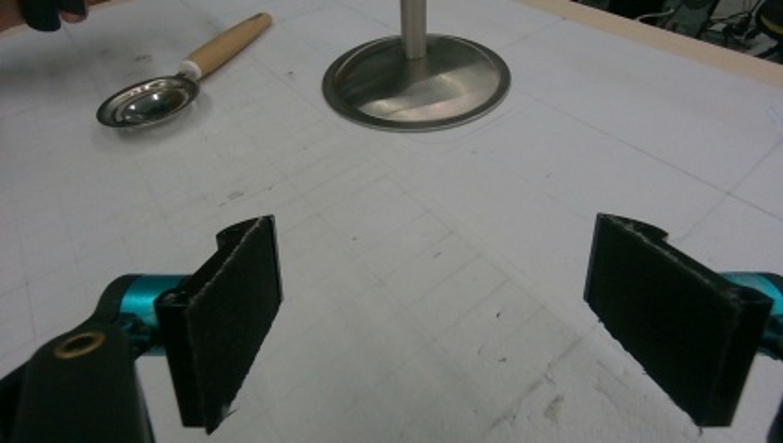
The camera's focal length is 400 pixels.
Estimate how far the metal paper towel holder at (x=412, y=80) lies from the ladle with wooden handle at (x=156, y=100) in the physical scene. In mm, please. 200
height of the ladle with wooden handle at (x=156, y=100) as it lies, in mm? 16
